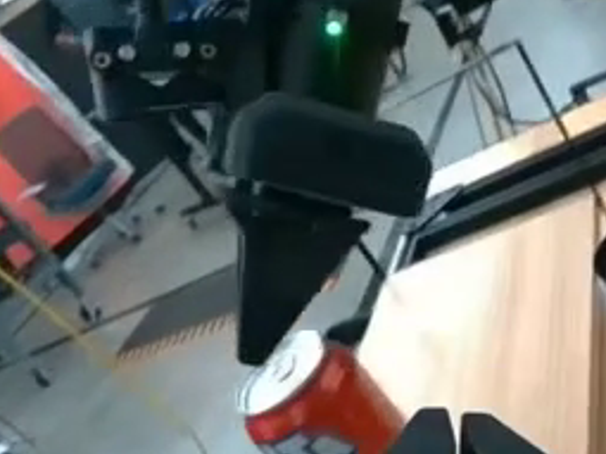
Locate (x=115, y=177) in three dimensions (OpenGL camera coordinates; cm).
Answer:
(-130.2, 33.4, -564.1)

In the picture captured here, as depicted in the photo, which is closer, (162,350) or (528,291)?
(528,291)

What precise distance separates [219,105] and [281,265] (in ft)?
0.211

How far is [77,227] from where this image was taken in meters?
5.453

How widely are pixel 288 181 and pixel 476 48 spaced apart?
3.514ft

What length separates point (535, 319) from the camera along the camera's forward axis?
50.1 centimetres

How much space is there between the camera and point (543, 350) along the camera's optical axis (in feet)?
1.529

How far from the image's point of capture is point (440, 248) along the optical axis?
76.4 centimetres

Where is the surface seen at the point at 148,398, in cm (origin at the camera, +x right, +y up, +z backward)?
(-65.1, -73.2, -329.7)

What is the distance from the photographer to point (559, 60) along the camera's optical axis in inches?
132.24

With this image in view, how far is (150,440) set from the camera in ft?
9.719

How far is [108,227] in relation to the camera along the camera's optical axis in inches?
228.24

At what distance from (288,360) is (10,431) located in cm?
359.5

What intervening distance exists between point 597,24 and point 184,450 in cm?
253.8

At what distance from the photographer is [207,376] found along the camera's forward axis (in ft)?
10.199

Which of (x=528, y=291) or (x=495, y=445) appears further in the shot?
(x=528, y=291)

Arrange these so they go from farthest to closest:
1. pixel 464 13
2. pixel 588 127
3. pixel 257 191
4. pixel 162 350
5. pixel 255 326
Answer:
1. pixel 162 350
2. pixel 464 13
3. pixel 588 127
4. pixel 255 326
5. pixel 257 191

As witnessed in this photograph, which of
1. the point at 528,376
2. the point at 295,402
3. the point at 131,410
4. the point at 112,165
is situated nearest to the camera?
the point at 295,402

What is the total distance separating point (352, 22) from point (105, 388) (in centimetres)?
365.3

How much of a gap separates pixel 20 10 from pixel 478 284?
5.451 meters

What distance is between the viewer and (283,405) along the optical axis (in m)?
0.351

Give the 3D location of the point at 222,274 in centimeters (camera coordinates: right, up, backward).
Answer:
(-40.4, -25.0, -399.4)

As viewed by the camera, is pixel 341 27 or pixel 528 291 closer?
pixel 341 27
